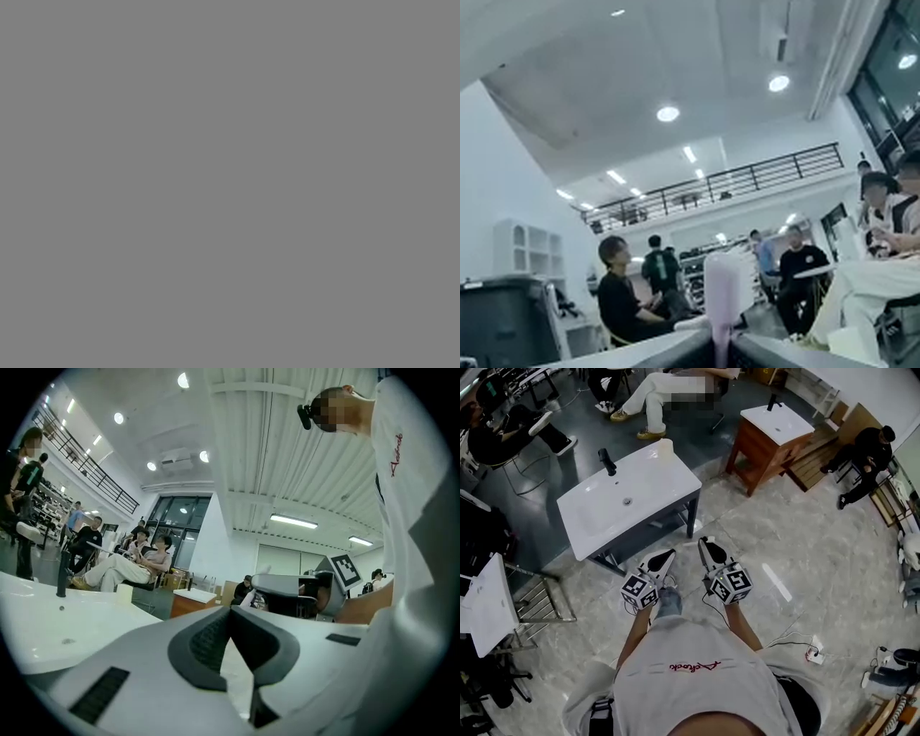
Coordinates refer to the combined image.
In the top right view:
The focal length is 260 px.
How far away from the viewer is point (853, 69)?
484.5cm

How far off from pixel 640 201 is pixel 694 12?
470.9 centimetres

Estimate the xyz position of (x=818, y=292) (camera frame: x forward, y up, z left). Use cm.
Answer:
(175.8, -84.7, -98.0)

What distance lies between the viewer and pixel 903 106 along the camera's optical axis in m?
3.98

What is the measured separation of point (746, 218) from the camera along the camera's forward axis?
20.634ft

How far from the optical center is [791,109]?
22.495ft

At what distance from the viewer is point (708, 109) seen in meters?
6.95

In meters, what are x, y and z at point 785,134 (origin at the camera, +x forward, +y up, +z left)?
(6.736, 1.396, -2.590)

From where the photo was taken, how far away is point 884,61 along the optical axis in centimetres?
413.9

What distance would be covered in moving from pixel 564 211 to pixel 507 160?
4.345 ft

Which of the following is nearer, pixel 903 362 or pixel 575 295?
pixel 903 362

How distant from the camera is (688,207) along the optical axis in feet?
21.60

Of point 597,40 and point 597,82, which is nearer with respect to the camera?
point 597,40

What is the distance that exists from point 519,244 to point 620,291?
1.74 meters

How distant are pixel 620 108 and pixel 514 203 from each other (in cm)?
417.2

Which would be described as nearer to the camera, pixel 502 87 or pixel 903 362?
pixel 903 362

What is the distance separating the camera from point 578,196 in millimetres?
7534

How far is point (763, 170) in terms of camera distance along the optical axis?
647.5 centimetres

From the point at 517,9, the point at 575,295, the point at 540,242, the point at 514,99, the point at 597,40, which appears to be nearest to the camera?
the point at 517,9

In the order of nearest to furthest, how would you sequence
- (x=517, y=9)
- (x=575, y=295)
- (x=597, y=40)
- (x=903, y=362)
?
(x=903, y=362), (x=517, y=9), (x=575, y=295), (x=597, y=40)

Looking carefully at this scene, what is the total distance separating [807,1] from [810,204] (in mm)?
4642

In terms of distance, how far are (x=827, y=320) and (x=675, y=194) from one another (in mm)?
5906

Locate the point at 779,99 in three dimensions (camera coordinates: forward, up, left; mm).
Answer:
(6758, 2374, -2411)
